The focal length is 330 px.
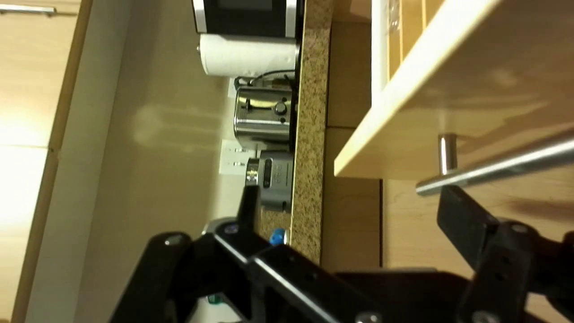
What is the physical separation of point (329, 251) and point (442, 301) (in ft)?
1.193

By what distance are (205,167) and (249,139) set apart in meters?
0.192

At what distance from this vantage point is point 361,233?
44.4 cm

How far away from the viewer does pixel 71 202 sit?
0.707 metres

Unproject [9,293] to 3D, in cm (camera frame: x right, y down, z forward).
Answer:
(-46.6, 22.0, 55.1)

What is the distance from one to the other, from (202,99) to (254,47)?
7.88 inches

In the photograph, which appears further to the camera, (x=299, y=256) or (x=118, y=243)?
(x=118, y=243)

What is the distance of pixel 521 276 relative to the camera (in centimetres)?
8.6

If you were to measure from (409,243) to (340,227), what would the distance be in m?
0.088

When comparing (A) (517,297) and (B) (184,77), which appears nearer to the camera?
(A) (517,297)

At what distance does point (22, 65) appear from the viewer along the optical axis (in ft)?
2.009

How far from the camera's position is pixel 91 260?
0.812 m

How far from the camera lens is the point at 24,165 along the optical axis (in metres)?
0.584

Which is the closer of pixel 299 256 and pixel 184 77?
pixel 299 256

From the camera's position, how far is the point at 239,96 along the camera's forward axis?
74.1cm

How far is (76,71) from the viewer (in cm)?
65.1

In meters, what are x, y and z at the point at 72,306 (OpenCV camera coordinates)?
(-0.508, 0.340, 0.775)
